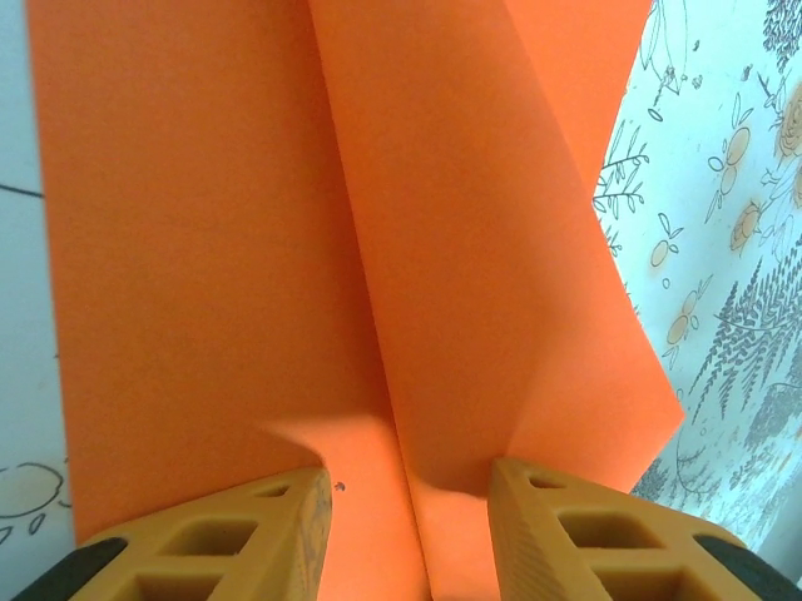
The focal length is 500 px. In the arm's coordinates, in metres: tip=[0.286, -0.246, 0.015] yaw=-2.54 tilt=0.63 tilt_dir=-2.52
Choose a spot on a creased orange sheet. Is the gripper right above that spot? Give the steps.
Creased orange sheet: at (232, 140)
Going straight down, the gripper lands at: (380, 458)
Offset right in the picture ≈ -0.020 m
Offset up in the picture ≈ 0.064 m
Picture right, in the arm's axes = (cos(yaw), sin(yaw)) = (cos(-2.54), sin(-2.54)) = (-0.824, -0.566)
Picture up, in the arm's axes = (-sin(yaw), cos(yaw)) = (0.566, -0.824)
Move = offset right × picture right + offset up × picture up = -0.020 × (-0.824, -0.566) + 0.064 × (0.566, -0.824) = (0.053, -0.041) m
Target = tip + move = (0.286, -0.246) + (0.053, -0.041) = (0.339, -0.287) m
Distance to move = √(0.053² + (-0.041)²) = 0.067 m
Lined up (within 0.02 m)? 0.067 ≥ 0.02, so no
